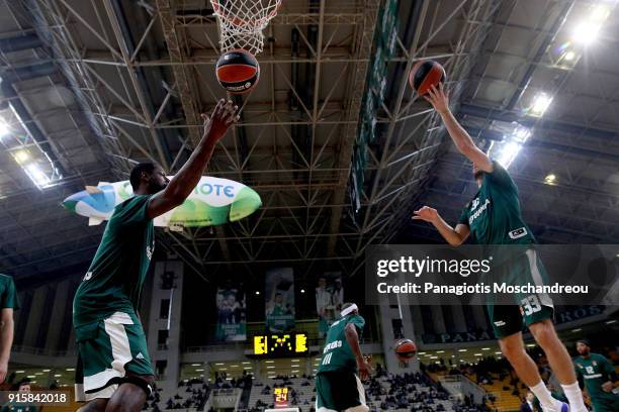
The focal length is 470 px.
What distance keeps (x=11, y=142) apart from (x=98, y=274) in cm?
1790

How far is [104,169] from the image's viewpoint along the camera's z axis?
828 inches

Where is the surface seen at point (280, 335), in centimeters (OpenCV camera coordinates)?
(-160, 724, 2634)

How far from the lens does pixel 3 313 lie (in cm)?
367

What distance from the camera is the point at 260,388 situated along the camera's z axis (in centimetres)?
2884

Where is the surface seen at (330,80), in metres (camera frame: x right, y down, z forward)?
(0.71, -4.30, 16.14)

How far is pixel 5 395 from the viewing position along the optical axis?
16281mm

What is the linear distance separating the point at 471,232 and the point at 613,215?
74.8ft

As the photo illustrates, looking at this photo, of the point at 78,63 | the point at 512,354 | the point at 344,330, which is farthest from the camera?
the point at 78,63

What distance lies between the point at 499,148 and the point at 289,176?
29.7 ft

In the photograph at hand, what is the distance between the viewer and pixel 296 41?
1424 cm

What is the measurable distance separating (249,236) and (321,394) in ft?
64.5

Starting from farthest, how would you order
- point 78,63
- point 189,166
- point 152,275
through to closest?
point 152,275 > point 78,63 > point 189,166

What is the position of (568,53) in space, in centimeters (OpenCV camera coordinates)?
(814, -481, 1485)

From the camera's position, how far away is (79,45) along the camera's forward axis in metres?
13.9

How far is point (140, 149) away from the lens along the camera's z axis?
1744 cm

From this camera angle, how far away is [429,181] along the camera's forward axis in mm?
25094

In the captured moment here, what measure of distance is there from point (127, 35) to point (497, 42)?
11.4 metres

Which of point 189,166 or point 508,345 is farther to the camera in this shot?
point 508,345

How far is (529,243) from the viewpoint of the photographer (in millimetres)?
3260

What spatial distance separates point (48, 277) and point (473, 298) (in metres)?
27.6

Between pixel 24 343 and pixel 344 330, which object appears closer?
pixel 344 330

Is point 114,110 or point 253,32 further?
point 114,110
